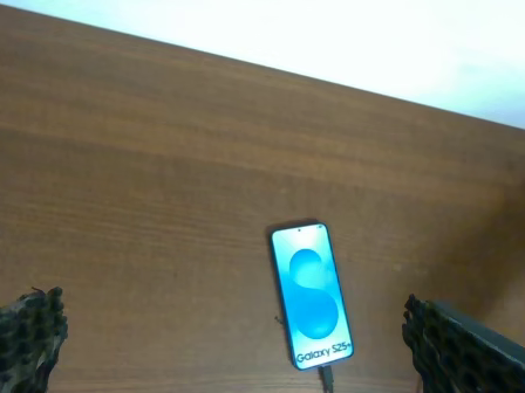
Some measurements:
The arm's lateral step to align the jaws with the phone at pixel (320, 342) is 4 inches right.
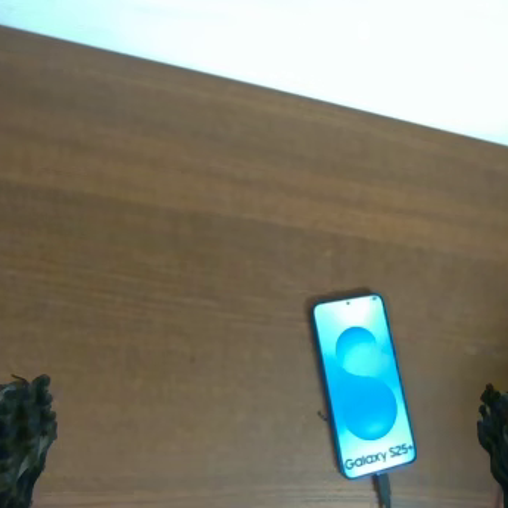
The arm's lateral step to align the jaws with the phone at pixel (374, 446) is 4 inches right.
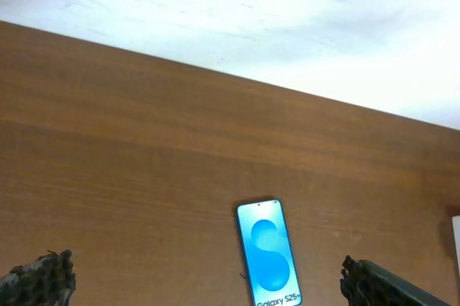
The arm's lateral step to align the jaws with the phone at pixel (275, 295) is 4 inches right.
